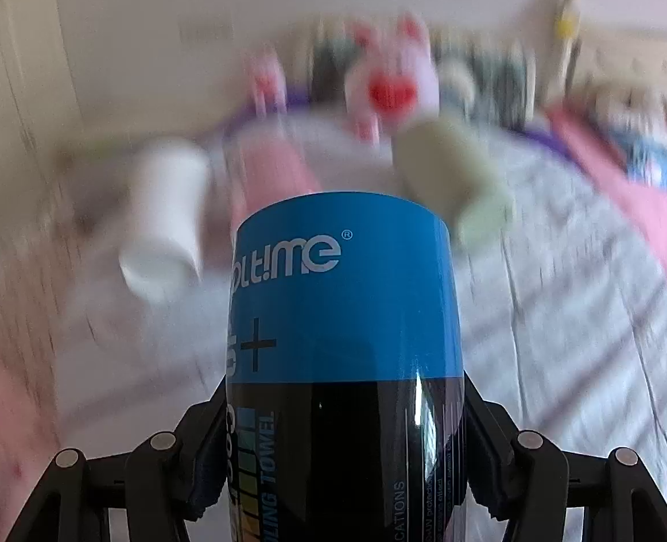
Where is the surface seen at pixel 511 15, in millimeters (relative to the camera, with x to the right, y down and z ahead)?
(589, -867, 845)

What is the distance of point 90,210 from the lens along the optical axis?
3.167 ft

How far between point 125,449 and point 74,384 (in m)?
0.064

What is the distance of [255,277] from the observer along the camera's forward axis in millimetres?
83

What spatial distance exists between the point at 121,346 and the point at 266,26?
132.6 cm

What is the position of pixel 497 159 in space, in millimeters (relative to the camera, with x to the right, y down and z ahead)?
(192, -133, 371)

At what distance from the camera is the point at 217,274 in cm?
24.0

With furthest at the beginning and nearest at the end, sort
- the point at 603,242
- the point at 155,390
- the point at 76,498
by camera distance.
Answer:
1. the point at 603,242
2. the point at 155,390
3. the point at 76,498

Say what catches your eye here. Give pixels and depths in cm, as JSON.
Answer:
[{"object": "blue-and-black cup", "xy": [346, 407], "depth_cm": 6.6}]

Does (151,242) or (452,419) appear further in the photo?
(151,242)

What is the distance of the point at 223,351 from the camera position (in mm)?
197

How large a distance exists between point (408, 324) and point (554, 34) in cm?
130.2

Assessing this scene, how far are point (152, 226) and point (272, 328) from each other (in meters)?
0.165

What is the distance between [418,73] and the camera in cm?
35.7

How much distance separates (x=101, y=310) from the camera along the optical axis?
0.216m

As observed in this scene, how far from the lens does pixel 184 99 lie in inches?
54.26

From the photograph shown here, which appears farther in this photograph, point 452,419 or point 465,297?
point 465,297

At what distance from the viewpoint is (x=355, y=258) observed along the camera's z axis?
77 millimetres
